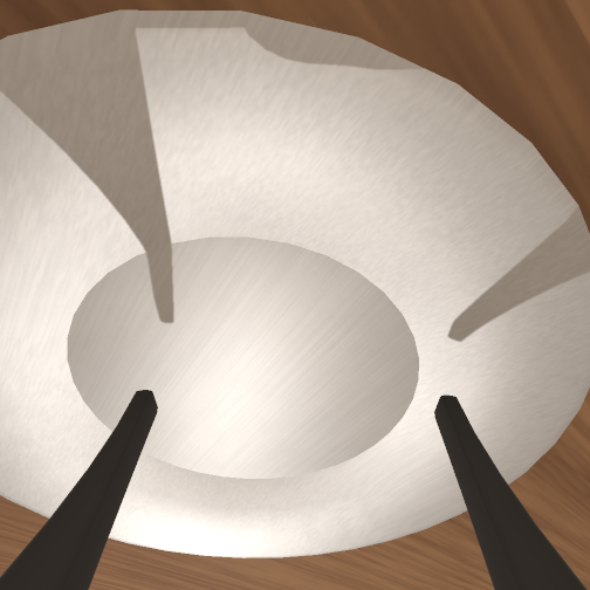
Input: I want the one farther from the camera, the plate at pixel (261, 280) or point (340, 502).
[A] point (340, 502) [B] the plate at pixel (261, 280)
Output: [A]
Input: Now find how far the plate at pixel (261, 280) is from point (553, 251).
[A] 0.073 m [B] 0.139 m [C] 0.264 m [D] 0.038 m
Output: [A]
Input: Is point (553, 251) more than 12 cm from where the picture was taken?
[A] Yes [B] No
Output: [B]
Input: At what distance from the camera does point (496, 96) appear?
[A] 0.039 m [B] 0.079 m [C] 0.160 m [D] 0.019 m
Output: [B]
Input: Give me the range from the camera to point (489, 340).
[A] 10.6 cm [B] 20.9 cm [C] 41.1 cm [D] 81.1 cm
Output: [A]
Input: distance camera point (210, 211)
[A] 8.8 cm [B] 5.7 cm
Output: [A]
